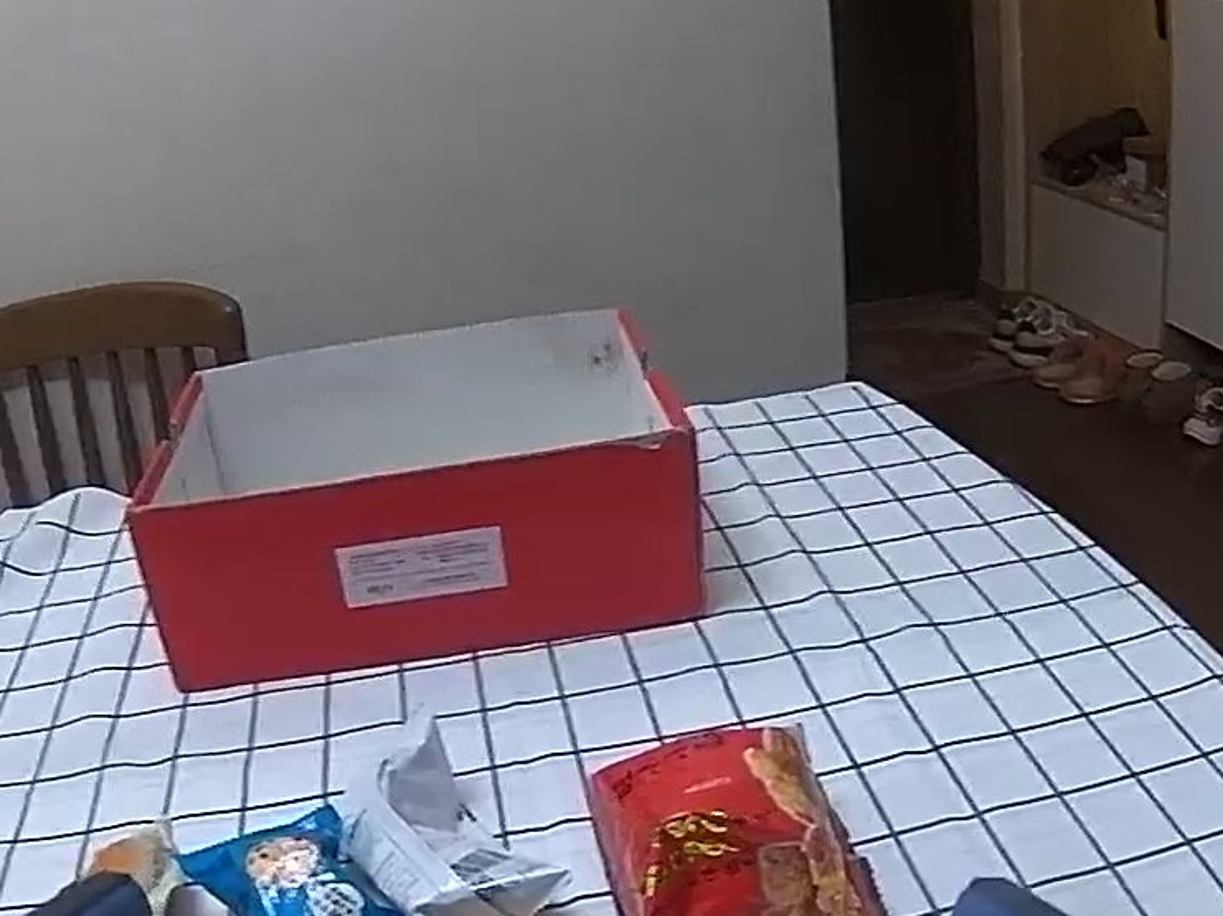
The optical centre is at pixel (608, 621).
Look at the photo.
> Give the blue cookie packet's coordinates in the camera frame, in millimeters, with axes x right, y down, z forward.
(-100, 102, 436)
